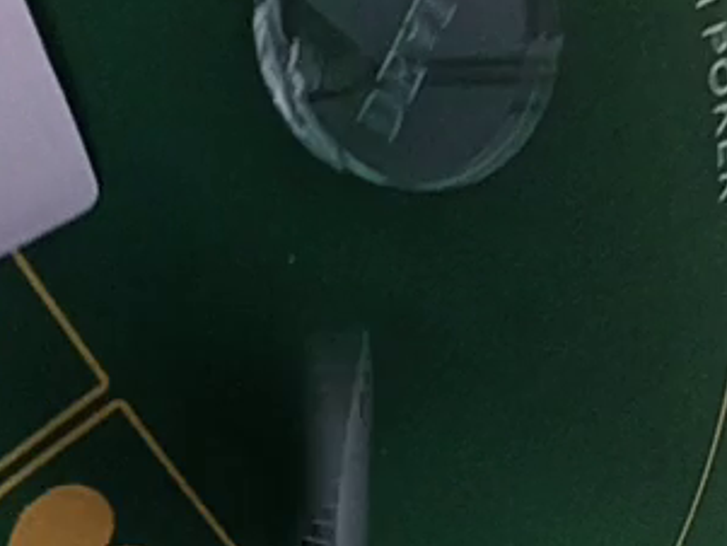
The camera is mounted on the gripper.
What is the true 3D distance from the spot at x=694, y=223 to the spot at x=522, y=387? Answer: about 6.7 centimetres
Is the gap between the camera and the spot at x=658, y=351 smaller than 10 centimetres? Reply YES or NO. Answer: NO
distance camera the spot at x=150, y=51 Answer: about 12.0 centimetres
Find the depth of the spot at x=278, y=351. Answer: about 14.1 centimetres
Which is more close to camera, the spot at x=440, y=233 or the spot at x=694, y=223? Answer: the spot at x=440, y=233
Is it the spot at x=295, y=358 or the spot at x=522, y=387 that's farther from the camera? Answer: the spot at x=522, y=387
